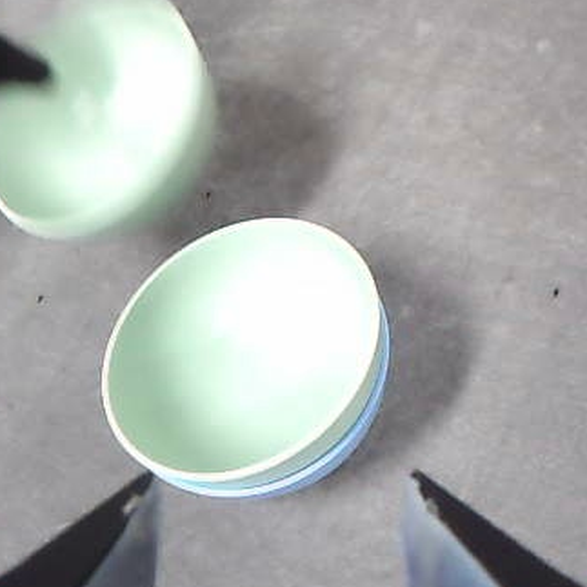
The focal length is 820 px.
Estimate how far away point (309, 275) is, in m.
0.41
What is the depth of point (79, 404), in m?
0.46
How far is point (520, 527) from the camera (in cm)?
36.9
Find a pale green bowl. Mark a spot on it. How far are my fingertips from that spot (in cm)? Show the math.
Where the fingertips would meet: at (282, 493), depth ≈ 13.4 cm
Pale green bowl: at (84, 155), depth ≈ 48.8 cm
Ahead = object depth - fingertip depth = 48.8 - 13.4 = 35.4 cm
Right of the fingertips ≈ -11.8 cm
Down from the fingertips ≈ -13.3 cm
Distance = √(ahead² + right² + down²) = √(35.4² + (-11.8)² + (-13.3)²) = 39.6 cm
